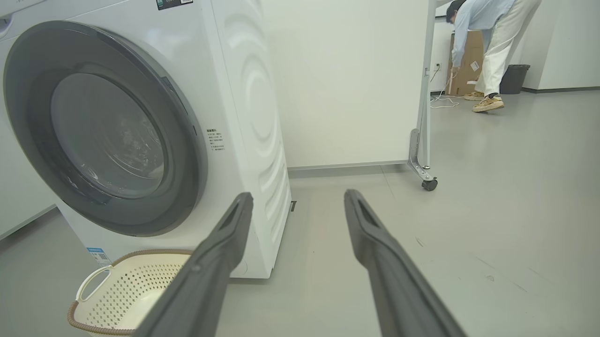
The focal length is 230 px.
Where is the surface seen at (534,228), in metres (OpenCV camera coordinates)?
(0.754, 0.196, 0.706)

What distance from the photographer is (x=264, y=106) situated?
0.65m

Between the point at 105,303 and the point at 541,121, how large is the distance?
2539 mm

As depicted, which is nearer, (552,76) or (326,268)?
(326,268)

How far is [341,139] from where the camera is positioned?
109.0 cm

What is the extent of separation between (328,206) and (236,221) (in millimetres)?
884

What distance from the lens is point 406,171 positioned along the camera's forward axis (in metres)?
1.15

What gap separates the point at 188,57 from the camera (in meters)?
0.40

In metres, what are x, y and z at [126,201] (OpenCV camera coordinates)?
(-0.417, 0.083, 0.552)

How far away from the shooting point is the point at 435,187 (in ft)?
3.25

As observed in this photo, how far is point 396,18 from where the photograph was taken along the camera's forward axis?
873mm

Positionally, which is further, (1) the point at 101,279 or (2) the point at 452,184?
(2) the point at 452,184

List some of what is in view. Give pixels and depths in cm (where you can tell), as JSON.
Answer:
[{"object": "white partition", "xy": [351, 84], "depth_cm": 98.4}, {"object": "castor", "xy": [429, 183], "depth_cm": 96.6}, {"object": "person", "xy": [492, 42]}]

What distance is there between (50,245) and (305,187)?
44.53 inches

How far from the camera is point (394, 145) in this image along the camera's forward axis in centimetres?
108.6

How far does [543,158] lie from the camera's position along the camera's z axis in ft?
3.60

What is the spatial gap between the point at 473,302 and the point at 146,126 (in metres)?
0.85

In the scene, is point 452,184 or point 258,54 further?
point 452,184
